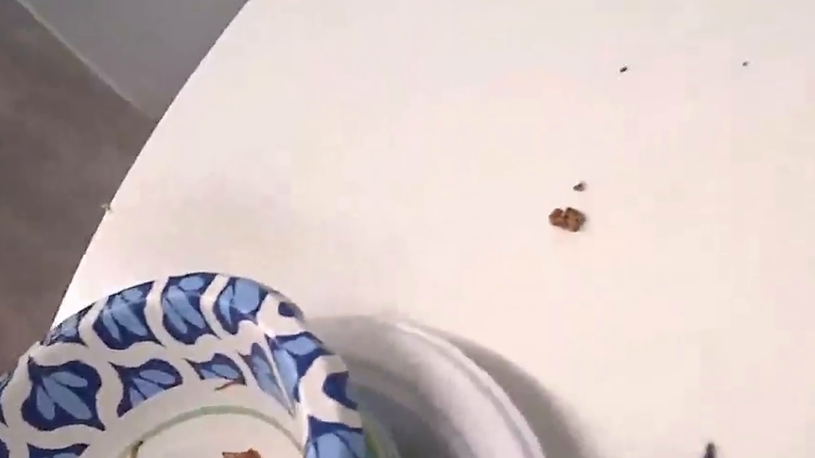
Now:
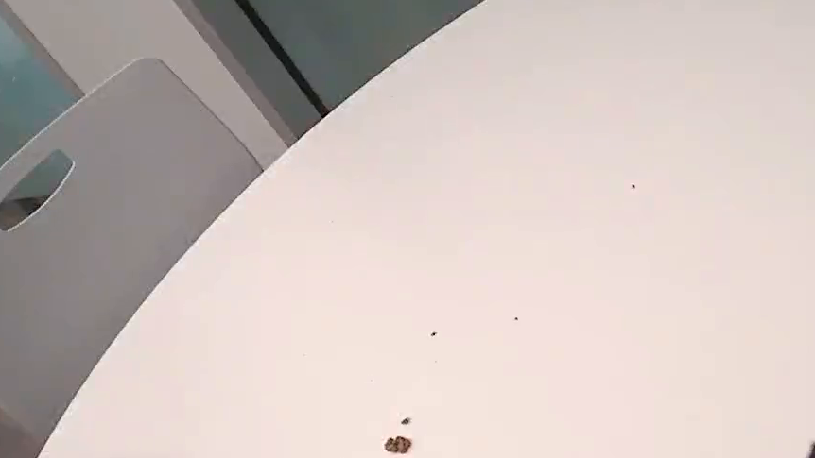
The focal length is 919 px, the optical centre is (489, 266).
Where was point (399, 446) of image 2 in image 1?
[568, 220]
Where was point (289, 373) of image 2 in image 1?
[430, 98]
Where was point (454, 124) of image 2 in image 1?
out of view
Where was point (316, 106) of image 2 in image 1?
out of view
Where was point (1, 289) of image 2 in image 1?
out of view
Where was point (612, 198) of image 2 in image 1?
out of view
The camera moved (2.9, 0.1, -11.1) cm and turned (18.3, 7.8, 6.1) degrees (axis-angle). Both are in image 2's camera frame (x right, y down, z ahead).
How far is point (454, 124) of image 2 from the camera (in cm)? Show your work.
Match in image 1: out of view, so can't triangulate
Depth ≈ 64.0 cm
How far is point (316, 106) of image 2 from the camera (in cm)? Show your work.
Match in image 1: out of view, so can't triangulate
Depth ≈ 141.5 cm
